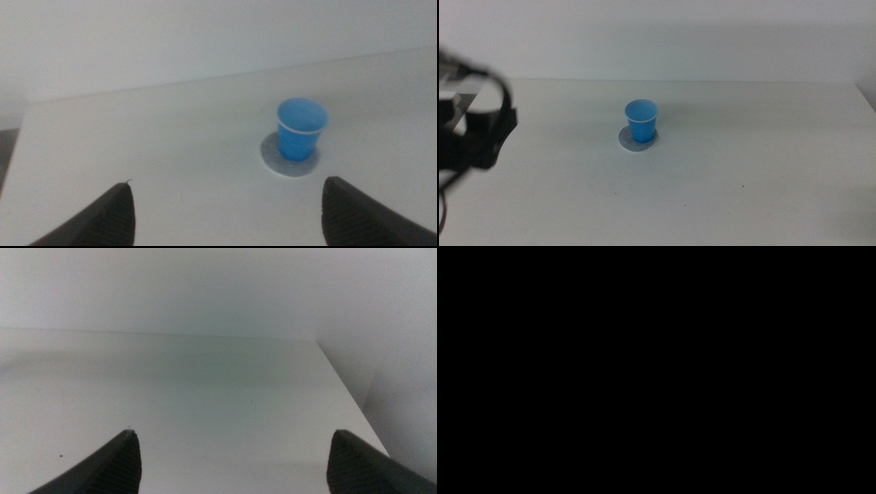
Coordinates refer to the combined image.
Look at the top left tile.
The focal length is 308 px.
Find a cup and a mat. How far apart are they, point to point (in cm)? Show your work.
Cup: pixel (301, 128), depth: about 43.8 cm
Mat: pixel (289, 168), depth: about 44.7 cm
Offset in the image plane: about 5.9 cm
Depth offset = 44.7 - 43.8 = 0.9 cm
Total distance = sqrt(offset in the image plane^2 + depth offset^2) = sqrt(5.9^2 + 0.9^2) = 6.0 cm
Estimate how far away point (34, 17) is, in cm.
46.1
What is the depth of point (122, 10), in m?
0.479
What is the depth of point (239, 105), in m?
0.550
